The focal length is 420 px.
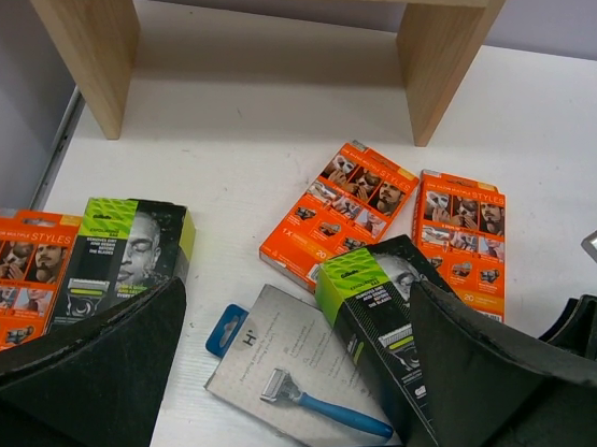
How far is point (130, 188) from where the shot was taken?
494 mm

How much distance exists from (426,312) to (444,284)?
0.27 m

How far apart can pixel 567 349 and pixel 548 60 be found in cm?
54.9

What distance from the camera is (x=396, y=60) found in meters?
0.62

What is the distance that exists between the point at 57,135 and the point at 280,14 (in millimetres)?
358

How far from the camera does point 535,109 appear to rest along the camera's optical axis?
0.59 metres

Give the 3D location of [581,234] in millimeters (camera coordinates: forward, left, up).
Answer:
(501, -346, -14)

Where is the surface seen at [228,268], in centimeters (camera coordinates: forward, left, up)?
(45.7, 7.5, -4.8)

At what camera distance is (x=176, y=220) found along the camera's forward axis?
41.8 cm

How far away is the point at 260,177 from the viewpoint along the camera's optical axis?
1.678ft

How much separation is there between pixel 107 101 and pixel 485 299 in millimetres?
468

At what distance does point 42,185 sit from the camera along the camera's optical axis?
1.684 ft

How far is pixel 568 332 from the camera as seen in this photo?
0.26m

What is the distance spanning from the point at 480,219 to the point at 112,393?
454mm

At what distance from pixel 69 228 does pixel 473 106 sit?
0.53 meters

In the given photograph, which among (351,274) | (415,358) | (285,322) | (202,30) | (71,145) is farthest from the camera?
(202,30)

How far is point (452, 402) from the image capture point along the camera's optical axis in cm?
10.2

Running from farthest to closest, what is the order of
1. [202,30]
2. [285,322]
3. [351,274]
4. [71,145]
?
[202,30], [71,145], [285,322], [351,274]

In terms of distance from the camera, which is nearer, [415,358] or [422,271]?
[415,358]

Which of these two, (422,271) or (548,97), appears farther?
(548,97)

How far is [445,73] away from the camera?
45.4 cm

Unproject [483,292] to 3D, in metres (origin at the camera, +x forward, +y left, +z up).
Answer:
(0.433, -0.194, -0.073)

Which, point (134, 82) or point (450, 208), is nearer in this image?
point (450, 208)
